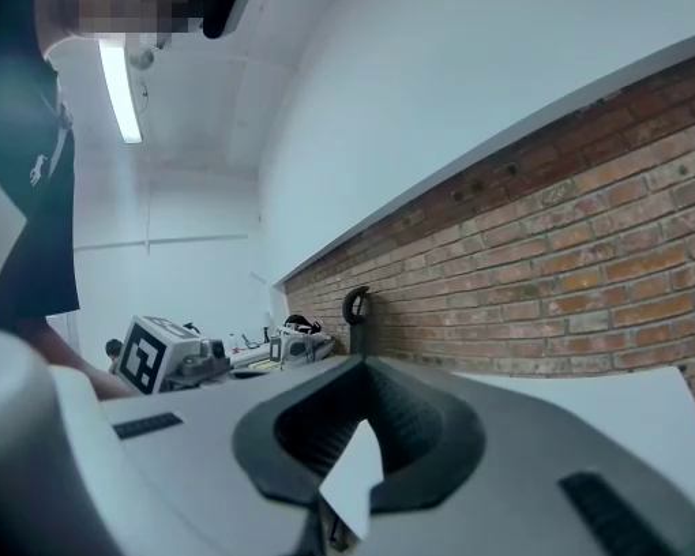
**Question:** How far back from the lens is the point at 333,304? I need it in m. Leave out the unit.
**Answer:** 1.4

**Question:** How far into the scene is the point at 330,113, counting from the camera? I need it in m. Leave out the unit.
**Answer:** 0.9

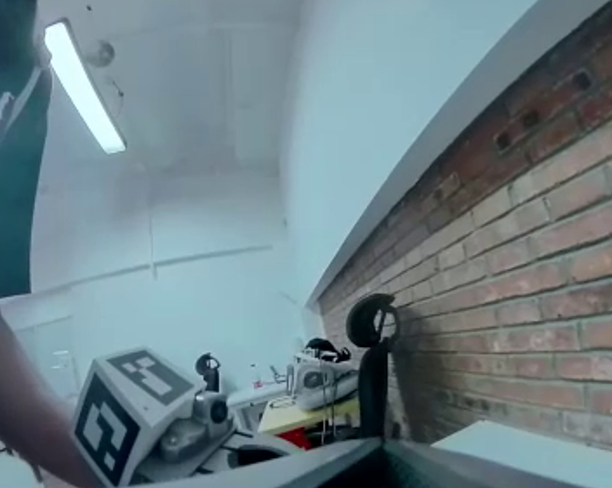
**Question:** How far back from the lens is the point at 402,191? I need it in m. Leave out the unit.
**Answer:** 0.7

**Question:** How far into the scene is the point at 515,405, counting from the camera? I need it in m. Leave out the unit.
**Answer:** 0.4

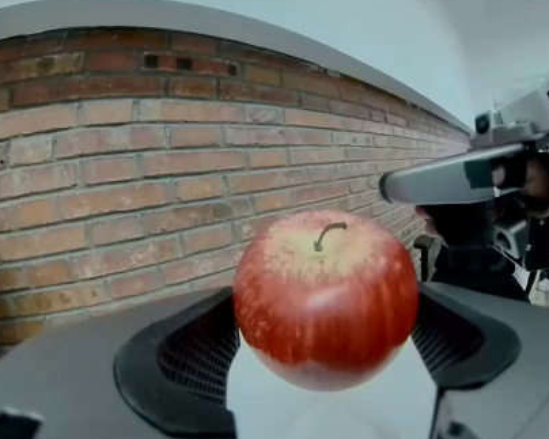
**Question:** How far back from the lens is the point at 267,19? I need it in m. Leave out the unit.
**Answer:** 0.3

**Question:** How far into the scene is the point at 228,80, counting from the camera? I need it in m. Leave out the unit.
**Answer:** 0.4

